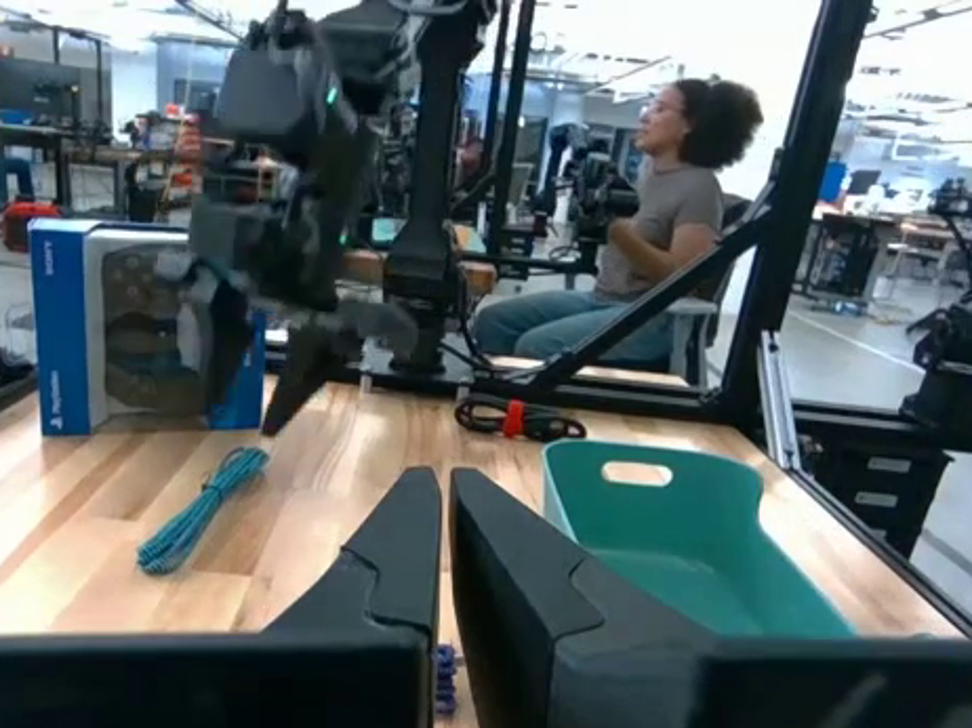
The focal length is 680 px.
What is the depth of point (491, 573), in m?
0.077
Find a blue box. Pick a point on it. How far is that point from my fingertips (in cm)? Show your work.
Where the fingertips would meet: pixel (461, 502), depth ≈ 11.0 cm
Blue box: pixel (125, 388), depth ≈ 57.0 cm
Ahead = object depth - fingertip depth = 57.0 - 11.0 = 46.0 cm
Right of the fingertips ≈ -23.9 cm
Down from the fingertips ≈ -1.5 cm
Total distance = √(ahead² + right² + down²) = √(46.0² + (-23.9)² + (-1.5)²) = 51.9 cm
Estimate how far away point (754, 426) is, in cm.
71.5
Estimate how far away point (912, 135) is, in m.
4.198
